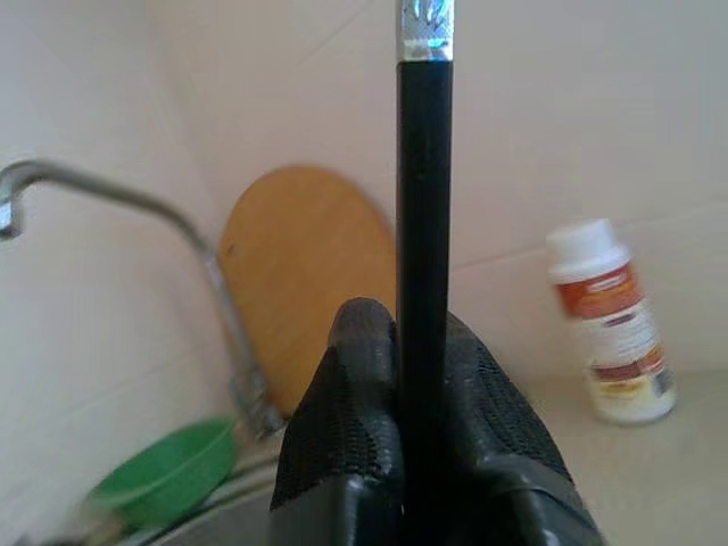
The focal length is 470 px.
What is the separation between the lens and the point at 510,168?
38.3cm

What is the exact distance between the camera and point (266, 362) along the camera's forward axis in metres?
0.560

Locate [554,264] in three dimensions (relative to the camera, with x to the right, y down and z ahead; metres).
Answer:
(0.125, -0.005, 0.310)

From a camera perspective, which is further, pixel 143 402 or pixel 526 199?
pixel 143 402

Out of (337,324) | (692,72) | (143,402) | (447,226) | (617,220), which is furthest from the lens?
(143,402)

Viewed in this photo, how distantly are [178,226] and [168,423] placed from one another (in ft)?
0.765

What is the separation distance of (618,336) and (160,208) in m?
0.420

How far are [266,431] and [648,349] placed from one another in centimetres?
40.1

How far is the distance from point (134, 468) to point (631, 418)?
473mm

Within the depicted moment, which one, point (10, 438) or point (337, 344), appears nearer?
point (337, 344)

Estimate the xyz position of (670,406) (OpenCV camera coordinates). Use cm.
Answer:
(20.1, 9.0, 30.6)

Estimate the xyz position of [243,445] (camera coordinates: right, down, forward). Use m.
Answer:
(-0.141, 0.197, 0.524)

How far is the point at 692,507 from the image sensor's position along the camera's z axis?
0.767 feet

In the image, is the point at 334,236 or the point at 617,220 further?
the point at 334,236

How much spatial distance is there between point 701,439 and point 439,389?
299 mm

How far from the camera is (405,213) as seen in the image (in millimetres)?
62

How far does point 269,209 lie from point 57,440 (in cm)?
32.1

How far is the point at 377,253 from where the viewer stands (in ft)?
1.506

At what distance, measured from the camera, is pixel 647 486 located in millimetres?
258

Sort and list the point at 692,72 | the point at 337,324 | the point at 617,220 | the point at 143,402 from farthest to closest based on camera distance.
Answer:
1. the point at 143,402
2. the point at 617,220
3. the point at 692,72
4. the point at 337,324

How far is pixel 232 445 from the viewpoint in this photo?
0.483 metres

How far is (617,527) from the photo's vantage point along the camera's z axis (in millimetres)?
238

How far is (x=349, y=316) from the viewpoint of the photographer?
8.6 cm
